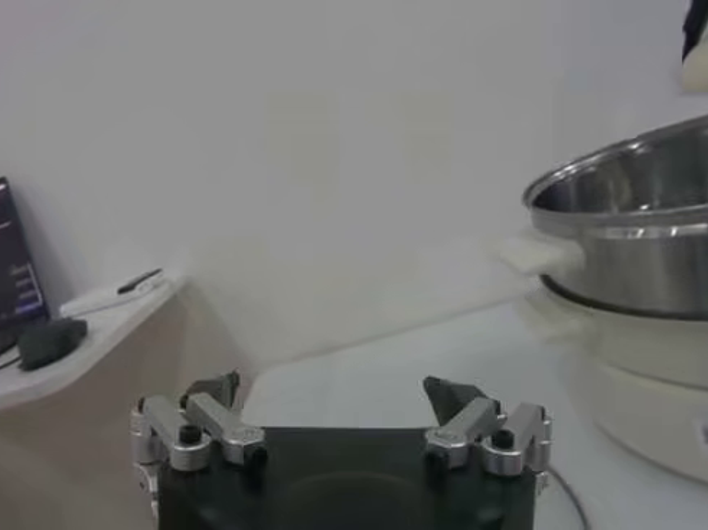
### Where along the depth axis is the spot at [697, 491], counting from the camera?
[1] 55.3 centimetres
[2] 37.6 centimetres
2

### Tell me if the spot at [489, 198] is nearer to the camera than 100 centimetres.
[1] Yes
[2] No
1

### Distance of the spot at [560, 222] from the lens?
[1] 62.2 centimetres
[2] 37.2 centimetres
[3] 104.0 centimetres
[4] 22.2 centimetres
2

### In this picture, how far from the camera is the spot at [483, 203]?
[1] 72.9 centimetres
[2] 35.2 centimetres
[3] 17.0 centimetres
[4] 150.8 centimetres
1

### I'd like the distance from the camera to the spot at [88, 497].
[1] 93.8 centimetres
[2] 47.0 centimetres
1

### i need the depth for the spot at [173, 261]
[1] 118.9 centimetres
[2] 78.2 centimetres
2

